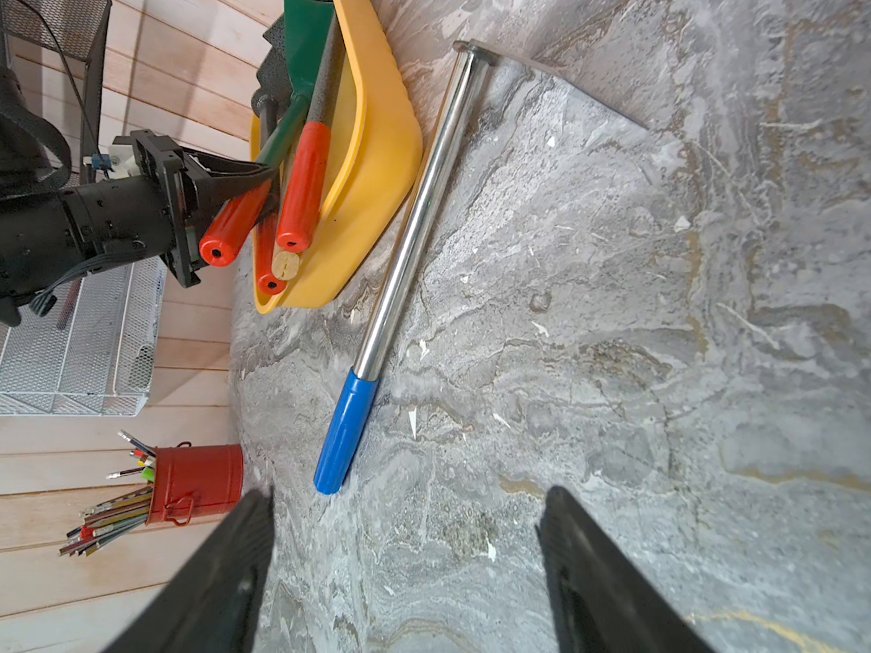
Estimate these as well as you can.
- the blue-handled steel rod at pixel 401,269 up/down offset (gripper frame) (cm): 5 down
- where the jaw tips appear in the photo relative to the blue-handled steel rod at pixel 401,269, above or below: below
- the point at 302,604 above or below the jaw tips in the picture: below
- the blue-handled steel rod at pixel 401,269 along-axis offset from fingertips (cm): 23
